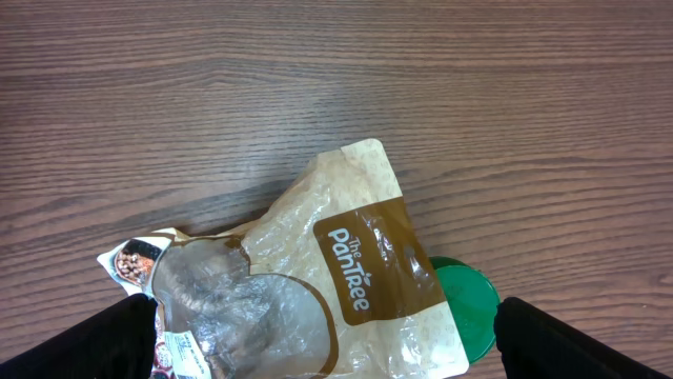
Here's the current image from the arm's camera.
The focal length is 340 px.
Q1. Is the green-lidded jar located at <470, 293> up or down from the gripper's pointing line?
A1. Down

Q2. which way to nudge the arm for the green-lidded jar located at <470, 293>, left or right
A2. Right

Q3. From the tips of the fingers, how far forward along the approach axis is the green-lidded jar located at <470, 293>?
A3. ~93 millimetres

